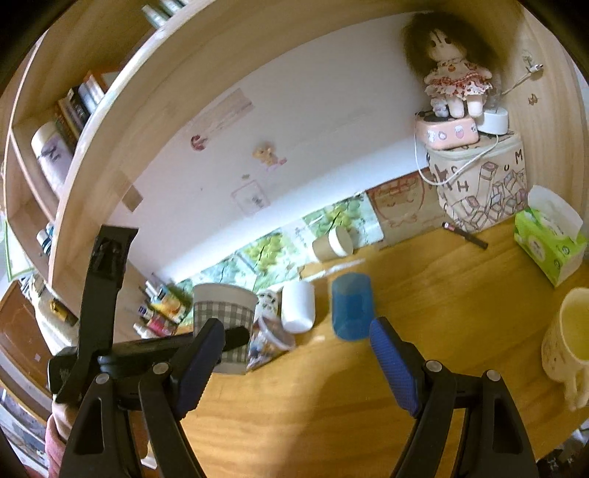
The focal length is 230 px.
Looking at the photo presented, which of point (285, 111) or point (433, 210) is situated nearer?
point (285, 111)

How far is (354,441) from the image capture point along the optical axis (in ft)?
0.72

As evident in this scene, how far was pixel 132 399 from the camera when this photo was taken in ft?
0.18

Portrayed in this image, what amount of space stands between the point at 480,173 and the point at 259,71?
0.43 meters

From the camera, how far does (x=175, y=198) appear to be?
1.648ft

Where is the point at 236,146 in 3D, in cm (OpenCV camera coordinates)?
(-12.7, -23.7, 41.8)

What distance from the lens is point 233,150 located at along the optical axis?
42.5 cm

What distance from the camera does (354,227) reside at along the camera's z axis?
51.9 cm

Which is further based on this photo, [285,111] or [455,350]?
[285,111]

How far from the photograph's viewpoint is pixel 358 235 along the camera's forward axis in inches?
20.54

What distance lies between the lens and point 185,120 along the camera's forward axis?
1.232 feet

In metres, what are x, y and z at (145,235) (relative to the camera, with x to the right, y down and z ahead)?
(-0.471, -0.075, 0.587)

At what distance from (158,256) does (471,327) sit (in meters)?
0.81

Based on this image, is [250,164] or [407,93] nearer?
[407,93]

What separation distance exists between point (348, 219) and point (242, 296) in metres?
0.37

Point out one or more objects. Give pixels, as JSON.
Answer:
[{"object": "yellow mug", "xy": [569, 338]}]

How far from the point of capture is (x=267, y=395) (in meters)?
0.34

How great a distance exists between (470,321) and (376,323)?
25.5 centimetres
